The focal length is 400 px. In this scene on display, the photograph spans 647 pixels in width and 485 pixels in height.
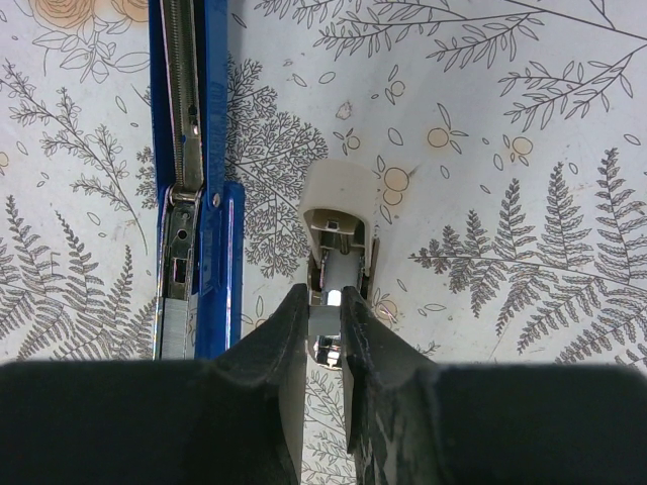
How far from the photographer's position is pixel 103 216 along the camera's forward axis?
200mm

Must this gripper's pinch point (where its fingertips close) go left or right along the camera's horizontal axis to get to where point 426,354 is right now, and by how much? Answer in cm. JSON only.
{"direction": "right", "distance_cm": 4.7}

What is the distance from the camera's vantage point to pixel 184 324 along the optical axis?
6.59 inches

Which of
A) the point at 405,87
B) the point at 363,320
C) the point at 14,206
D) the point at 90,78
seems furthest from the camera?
the point at 14,206

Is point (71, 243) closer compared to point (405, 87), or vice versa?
point (405, 87)

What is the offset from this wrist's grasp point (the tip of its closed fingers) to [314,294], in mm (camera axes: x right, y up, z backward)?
(-5, -2, -21)

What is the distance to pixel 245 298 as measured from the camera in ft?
0.641

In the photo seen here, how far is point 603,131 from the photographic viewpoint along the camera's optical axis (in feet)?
0.506

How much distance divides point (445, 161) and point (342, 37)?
6.7cm

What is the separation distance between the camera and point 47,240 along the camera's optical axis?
20.9 centimetres

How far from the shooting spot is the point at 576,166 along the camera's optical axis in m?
0.158

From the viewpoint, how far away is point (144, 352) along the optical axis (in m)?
0.212

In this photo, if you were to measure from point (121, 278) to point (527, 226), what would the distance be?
19.7 centimetres

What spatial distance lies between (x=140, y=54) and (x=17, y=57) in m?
0.066

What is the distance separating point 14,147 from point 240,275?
136 mm

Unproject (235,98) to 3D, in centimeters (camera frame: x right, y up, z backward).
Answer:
(-4.1, 6.7, -17.7)

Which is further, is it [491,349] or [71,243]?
[71,243]

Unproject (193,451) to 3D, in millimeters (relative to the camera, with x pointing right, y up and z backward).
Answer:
(-11, -17, -33)

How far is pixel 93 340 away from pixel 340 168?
186 mm

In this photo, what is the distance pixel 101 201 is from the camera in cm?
19.9

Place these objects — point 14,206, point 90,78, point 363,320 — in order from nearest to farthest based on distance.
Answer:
point 363,320 → point 90,78 → point 14,206

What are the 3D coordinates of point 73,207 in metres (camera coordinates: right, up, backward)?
(-0.131, 0.020, -0.202)

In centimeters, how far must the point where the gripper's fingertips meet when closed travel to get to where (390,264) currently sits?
4.3

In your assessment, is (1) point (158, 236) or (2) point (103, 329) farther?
(2) point (103, 329)

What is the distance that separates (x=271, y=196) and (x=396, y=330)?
0.085 meters

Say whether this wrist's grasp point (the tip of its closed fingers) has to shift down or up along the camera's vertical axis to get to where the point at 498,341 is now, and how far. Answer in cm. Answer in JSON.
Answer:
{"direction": "down", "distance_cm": 2.4}

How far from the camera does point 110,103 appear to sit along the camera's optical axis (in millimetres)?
188
